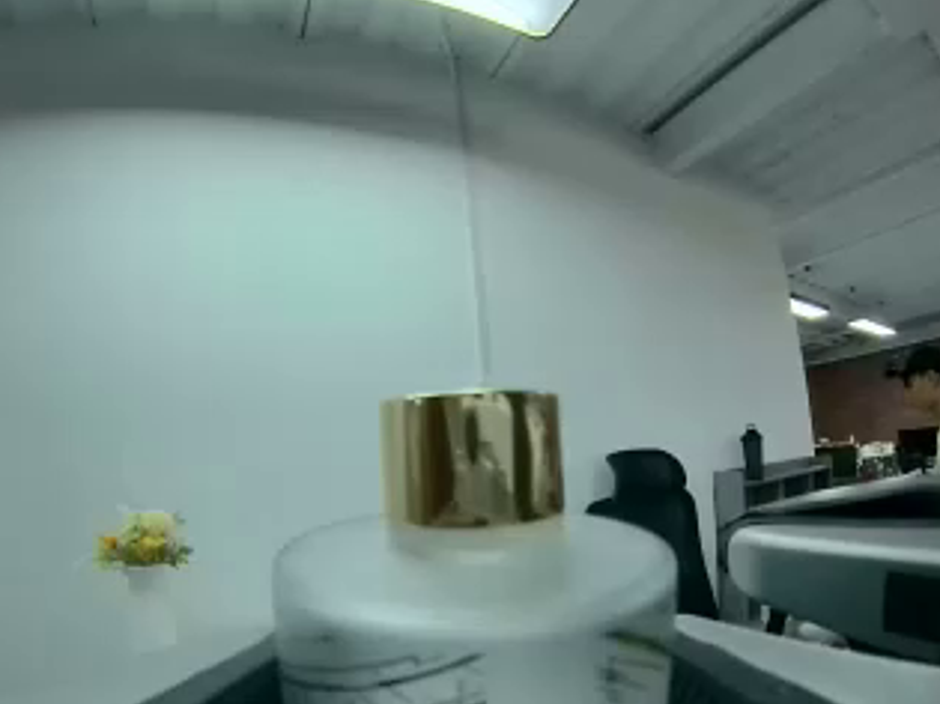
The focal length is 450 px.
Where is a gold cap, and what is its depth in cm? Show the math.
Pixel: (464, 457)
Edge pixels: (472, 392), (472, 526)
Apparent size = 526 − 392 = 134 px
Physical size ≈ 1.8 cm
Distance from the camera = focal length × physical size / apparent size = 450 × 1.8 / 134 = 6.0 cm
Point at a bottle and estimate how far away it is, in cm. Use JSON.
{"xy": [478, 642], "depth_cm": 5.2}
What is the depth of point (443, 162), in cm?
139.6
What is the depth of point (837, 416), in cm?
458.3
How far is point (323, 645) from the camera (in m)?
0.057
